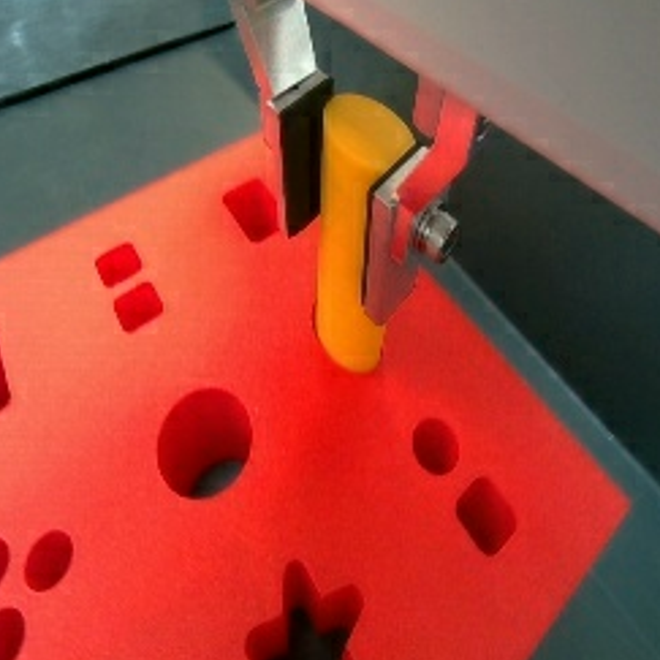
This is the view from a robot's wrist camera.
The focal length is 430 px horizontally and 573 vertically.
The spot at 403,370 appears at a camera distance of 0.179 m.
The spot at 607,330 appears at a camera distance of 0.218 m.
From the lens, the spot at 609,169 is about 0.063 m away.
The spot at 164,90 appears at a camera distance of 0.366 m.
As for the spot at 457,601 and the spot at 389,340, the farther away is the spot at 389,340.
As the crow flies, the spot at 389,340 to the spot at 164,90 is 0.296 m.
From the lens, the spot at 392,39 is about 0.079 m away.
